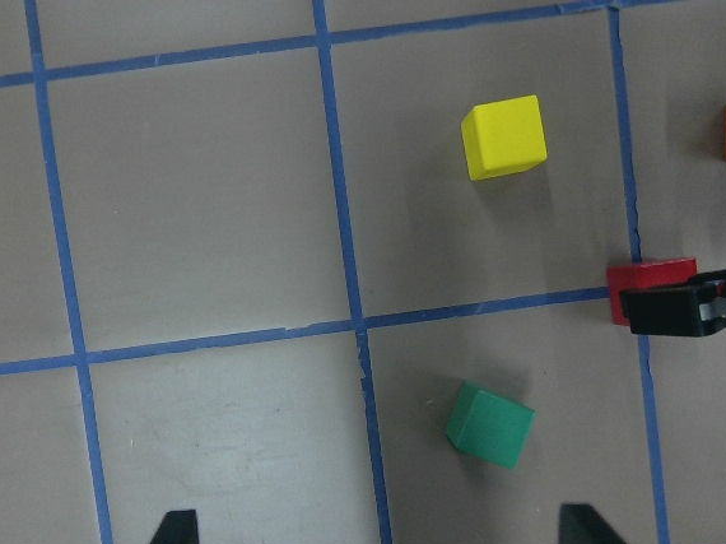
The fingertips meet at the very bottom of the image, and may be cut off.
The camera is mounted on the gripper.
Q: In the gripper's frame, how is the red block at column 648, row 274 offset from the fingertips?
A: Right by 23.4 cm; up by 5.2 cm; forward by 29.9 cm.
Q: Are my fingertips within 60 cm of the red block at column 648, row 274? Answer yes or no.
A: Yes.
